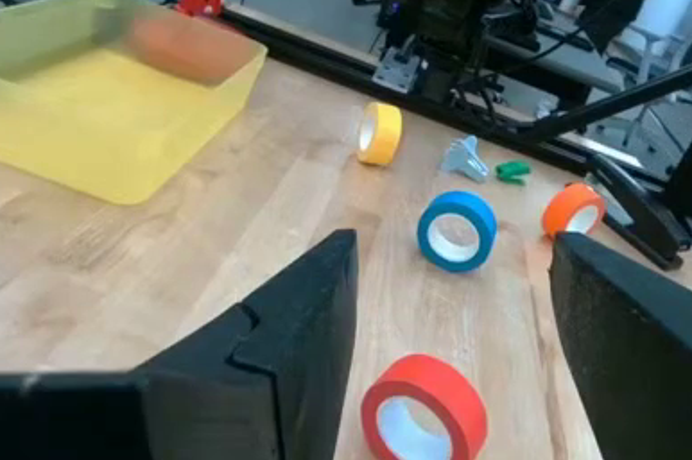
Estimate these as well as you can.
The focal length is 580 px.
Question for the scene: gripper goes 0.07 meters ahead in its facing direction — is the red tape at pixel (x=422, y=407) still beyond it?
yes
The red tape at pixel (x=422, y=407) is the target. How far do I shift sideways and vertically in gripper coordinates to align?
0.002 meters right / 0.179 meters down
